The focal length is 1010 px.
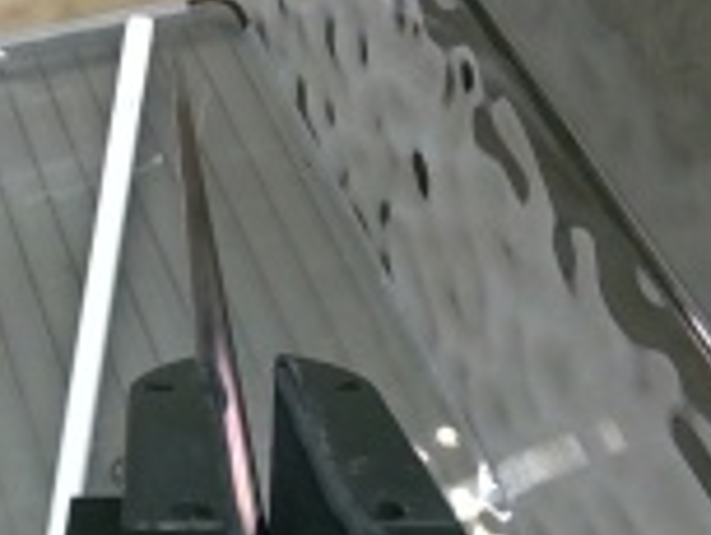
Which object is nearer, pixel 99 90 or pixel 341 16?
pixel 341 16

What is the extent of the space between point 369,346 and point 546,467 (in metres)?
0.05

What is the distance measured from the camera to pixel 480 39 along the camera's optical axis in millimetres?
191

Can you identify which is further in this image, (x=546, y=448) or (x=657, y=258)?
(x=546, y=448)

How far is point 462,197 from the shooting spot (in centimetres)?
20.8

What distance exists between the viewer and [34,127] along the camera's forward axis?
0.25 metres

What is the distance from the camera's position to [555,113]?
0.593ft

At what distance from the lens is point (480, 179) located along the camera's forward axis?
200mm

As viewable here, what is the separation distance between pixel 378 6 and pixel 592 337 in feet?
0.28

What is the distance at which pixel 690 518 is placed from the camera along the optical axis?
16.9 cm

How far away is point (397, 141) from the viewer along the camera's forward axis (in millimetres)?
225

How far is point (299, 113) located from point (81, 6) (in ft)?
0.21

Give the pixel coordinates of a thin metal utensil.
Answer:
(211, 295)

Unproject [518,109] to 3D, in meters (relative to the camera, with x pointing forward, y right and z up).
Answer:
(0.187, 0.027, 0.027)

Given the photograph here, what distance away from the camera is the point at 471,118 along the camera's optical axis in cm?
19.9

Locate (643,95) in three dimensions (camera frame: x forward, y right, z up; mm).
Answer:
(235, 59, 36)

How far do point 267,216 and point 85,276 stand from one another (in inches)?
1.85

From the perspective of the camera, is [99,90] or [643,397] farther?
[99,90]
